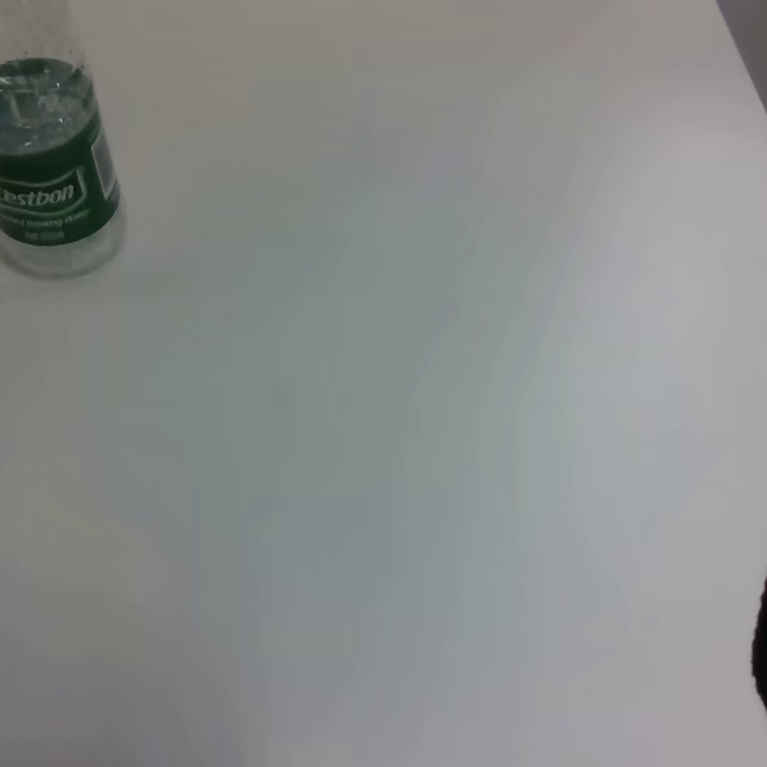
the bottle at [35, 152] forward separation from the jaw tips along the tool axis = 28.9 cm
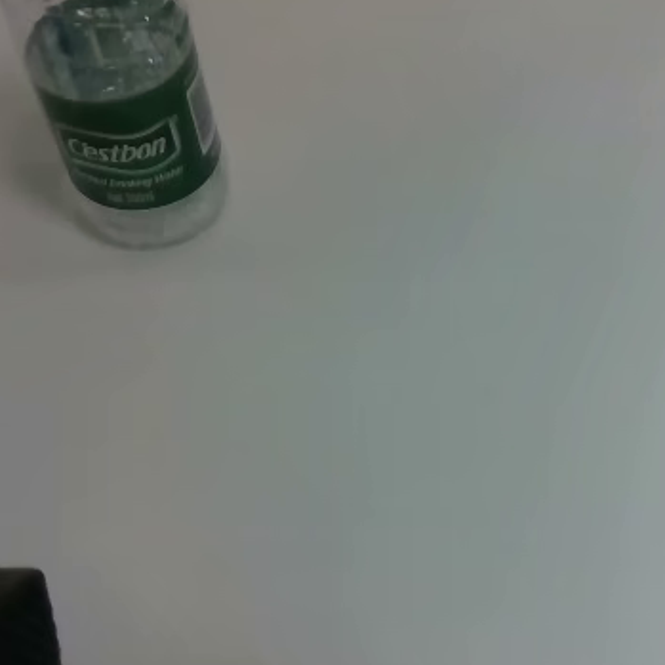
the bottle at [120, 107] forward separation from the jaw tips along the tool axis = 29.0 cm
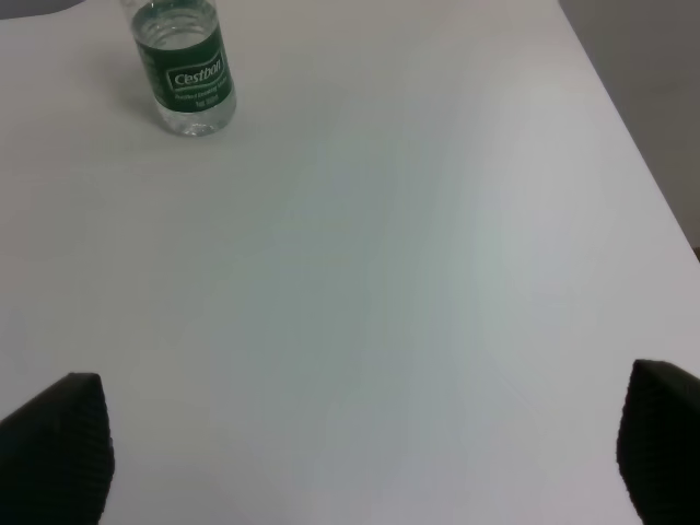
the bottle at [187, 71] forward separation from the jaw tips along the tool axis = 36.0 cm
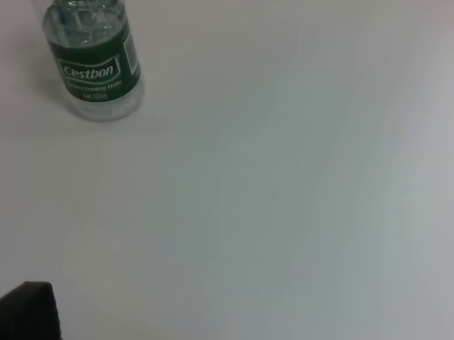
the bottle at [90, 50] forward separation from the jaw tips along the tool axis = 29.0 cm
